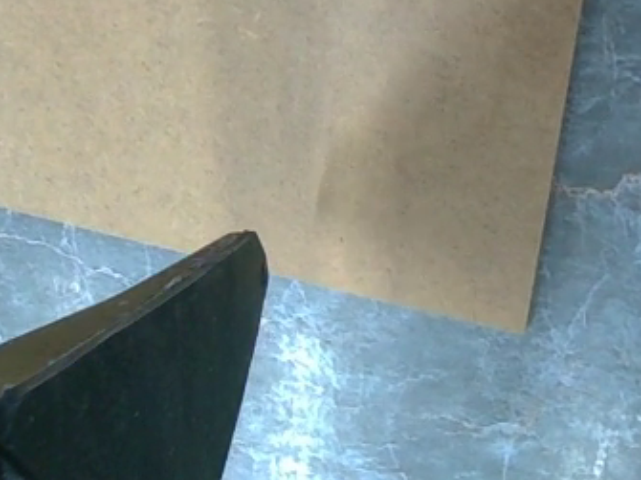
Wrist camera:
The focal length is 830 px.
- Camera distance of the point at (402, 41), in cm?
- approx. 14.8cm
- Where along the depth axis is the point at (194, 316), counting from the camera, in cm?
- approx. 12.3cm
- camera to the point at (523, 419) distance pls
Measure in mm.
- approx. 177mm
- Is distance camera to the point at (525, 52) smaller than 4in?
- nope
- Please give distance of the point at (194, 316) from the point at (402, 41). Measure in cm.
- approx. 6.1cm
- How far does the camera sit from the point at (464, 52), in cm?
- approx. 14.4cm
